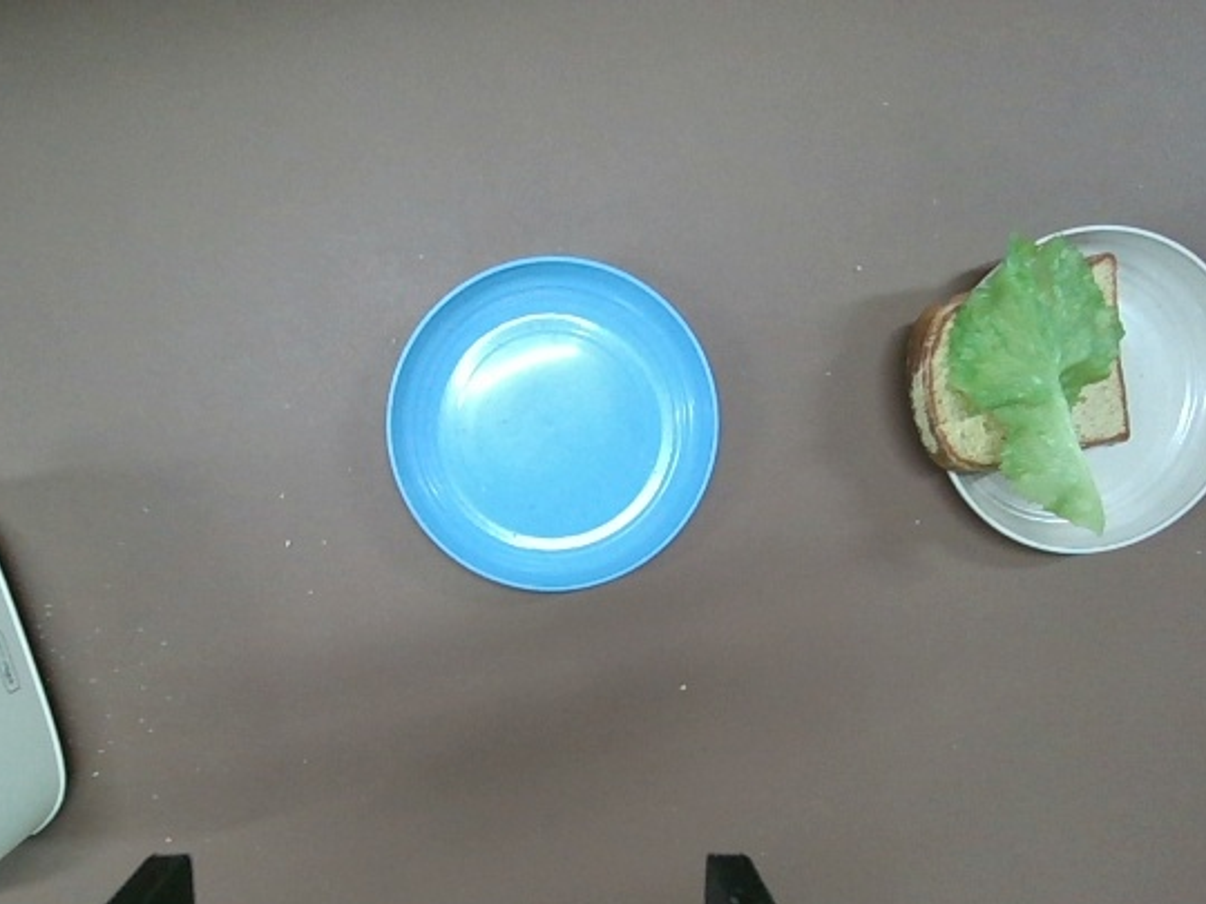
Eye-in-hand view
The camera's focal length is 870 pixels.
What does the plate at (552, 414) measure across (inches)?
7.8 in

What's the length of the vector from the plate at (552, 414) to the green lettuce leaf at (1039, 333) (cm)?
27.5 cm

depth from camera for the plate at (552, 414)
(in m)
0.530 m

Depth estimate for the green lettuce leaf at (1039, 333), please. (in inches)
18.7 in

